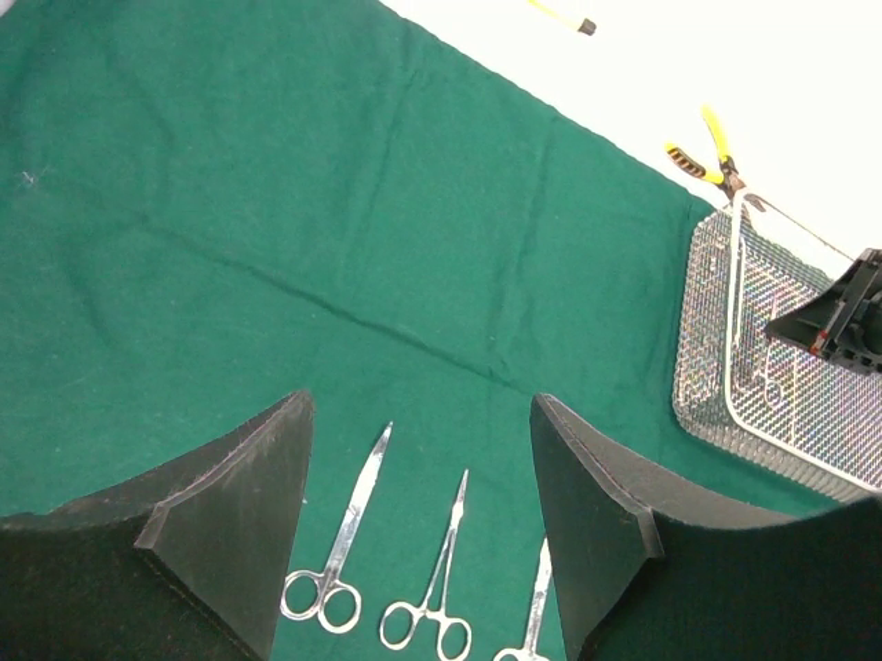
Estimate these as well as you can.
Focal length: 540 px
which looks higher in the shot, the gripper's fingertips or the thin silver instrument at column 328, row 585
the gripper's fingertips

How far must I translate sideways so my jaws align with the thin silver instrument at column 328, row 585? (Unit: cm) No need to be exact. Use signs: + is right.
-7

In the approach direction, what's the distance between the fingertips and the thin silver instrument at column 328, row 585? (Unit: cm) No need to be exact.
2

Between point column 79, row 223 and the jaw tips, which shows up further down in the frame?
the jaw tips

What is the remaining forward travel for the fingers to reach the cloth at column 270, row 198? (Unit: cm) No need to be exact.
25

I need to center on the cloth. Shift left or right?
left

